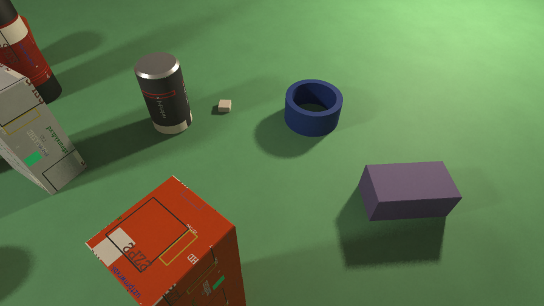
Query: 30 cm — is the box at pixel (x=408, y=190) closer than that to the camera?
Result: No
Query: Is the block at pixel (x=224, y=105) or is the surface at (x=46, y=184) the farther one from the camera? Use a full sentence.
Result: Of the block at pixel (x=224, y=105) and the surface at (x=46, y=184), the camera is farther from the block at pixel (x=224, y=105).
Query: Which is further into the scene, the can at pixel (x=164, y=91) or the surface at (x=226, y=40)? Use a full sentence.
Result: When the can at pixel (x=164, y=91) and the surface at (x=226, y=40) are compared by camera distance, the farther is the surface at (x=226, y=40).
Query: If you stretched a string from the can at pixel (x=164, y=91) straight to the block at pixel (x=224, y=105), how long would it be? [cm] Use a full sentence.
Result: As the crow flies, the can at pixel (x=164, y=91) to the block at pixel (x=224, y=105) is 12.9 cm.
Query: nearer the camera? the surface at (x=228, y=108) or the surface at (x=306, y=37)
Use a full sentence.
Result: Of the surface at (x=306, y=37) and the surface at (x=228, y=108), the one nearer the lens is the surface at (x=228, y=108).
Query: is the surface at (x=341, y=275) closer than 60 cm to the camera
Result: Yes
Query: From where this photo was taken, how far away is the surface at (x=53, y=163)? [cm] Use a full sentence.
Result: In this image, the depth of the surface at (x=53, y=163) is roughly 45.1 cm.
